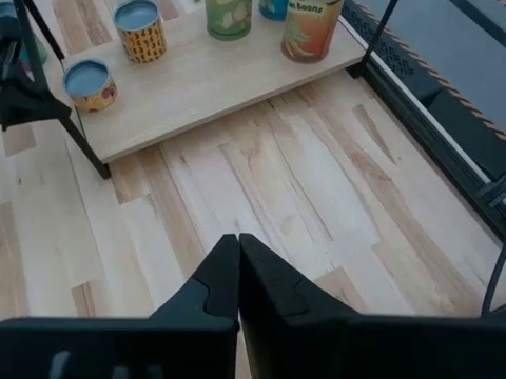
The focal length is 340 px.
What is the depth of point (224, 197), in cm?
44.9
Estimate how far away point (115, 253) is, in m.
0.428
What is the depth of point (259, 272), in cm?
7.8
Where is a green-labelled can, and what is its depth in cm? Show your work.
Pixel: (233, 21)
Edges: (207, 20), (250, 20)
Size in pixels = 250 − 207 = 43 px
Actual size ≈ 6.1 cm
Depth = focal length × actual size ÷ size in pixels = 340 × 6.1 ÷ 43 = 48.2 cm
